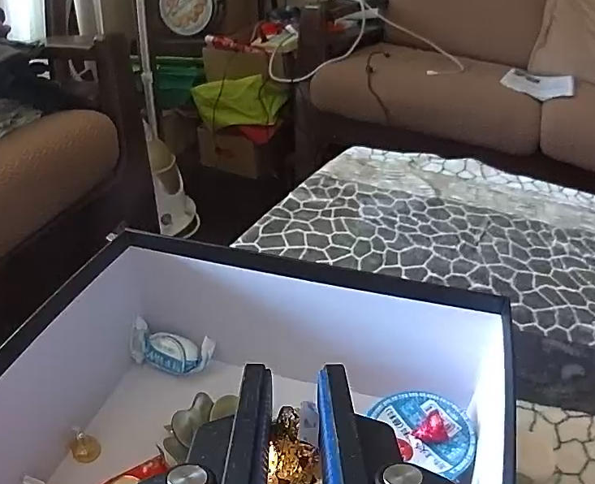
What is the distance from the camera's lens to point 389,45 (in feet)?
5.145

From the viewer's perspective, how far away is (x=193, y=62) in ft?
5.391

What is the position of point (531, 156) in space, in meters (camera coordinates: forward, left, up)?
(1.142, -0.582, 0.216)

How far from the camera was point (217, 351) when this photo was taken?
39.9 cm

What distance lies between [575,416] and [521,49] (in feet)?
4.656

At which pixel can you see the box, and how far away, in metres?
(326, 291), 0.338 metres

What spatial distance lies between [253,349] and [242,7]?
1752mm

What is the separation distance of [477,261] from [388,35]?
1316 mm

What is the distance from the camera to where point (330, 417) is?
10.0cm

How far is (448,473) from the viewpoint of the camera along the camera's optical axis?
269mm

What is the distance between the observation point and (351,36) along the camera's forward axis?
1.374 metres

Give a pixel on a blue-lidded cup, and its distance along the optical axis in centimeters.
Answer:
[423, 434], 28.9 centimeters

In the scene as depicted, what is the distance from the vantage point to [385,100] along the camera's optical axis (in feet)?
4.003

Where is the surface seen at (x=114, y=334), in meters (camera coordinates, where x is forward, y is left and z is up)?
(0.367, 0.142, -0.071)

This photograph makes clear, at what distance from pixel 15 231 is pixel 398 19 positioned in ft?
4.720

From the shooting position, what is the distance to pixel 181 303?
38.4 centimetres

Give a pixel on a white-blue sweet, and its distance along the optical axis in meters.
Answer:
(168, 353), 0.378 meters

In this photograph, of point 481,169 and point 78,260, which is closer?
point 481,169

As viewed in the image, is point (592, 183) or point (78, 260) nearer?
point (78, 260)

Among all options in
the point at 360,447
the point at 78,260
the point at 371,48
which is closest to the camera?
the point at 360,447
